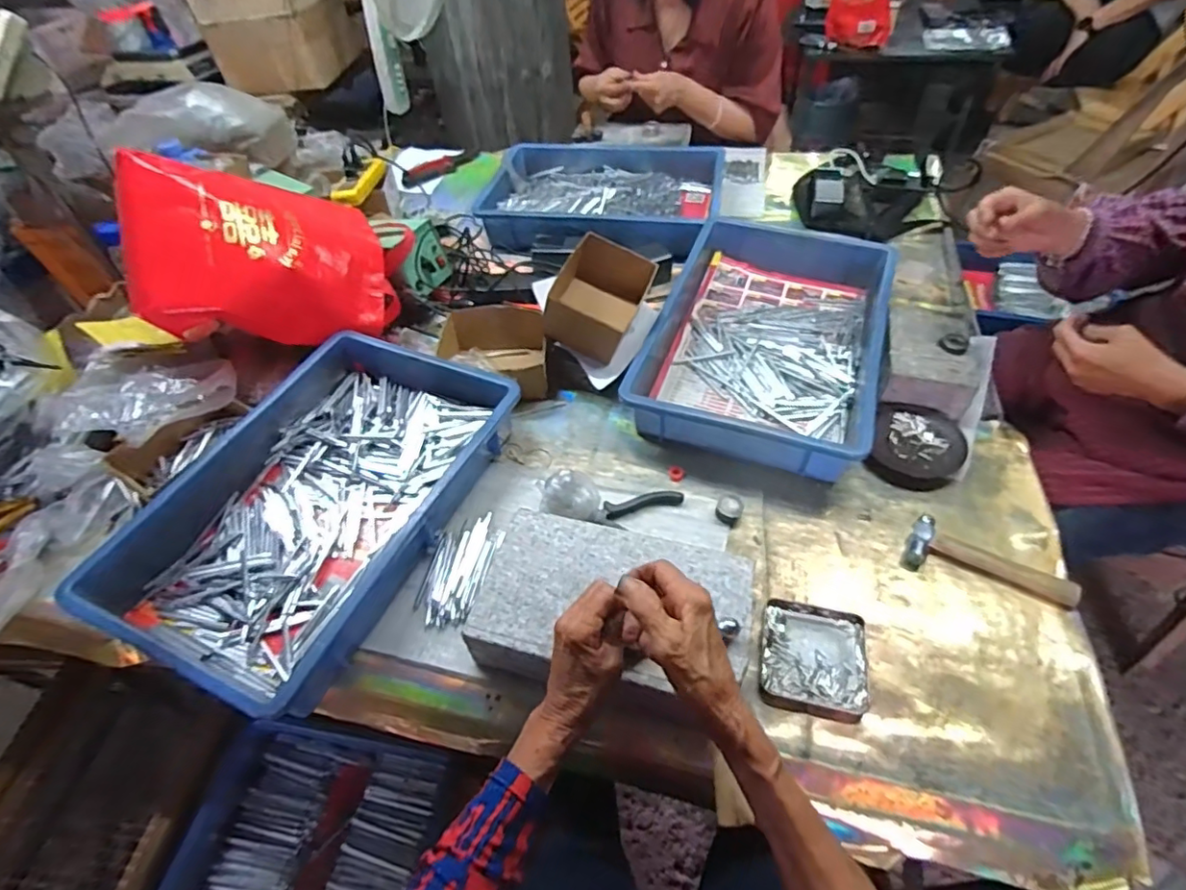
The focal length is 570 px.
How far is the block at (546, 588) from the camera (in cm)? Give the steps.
Endpoints: (480, 587), (748, 665)
Physical size ≈ 26.8 cm
Apparent size = √((748 - 480)² + (665 - 587)²) = 279 px
Distance from the camera = focal length × physical size / apparent size = 570 × 26.8 / 279 = 54.8 cm
